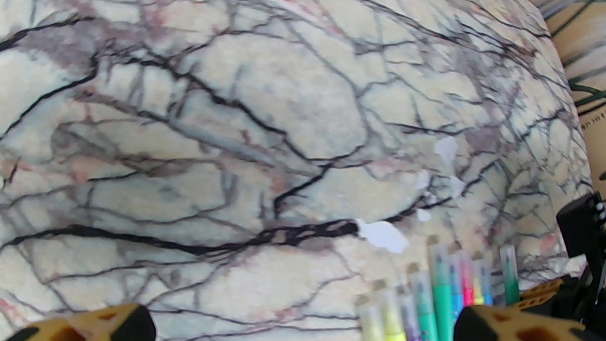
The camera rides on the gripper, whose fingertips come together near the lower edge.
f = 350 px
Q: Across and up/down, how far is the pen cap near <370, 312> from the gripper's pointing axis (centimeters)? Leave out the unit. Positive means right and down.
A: 5.3, 11.4
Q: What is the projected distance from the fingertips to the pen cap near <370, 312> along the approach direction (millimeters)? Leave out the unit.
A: 86
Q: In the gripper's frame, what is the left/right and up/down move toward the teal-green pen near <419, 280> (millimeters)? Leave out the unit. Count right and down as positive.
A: 100, 121
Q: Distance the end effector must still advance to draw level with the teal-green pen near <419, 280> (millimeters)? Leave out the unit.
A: 118
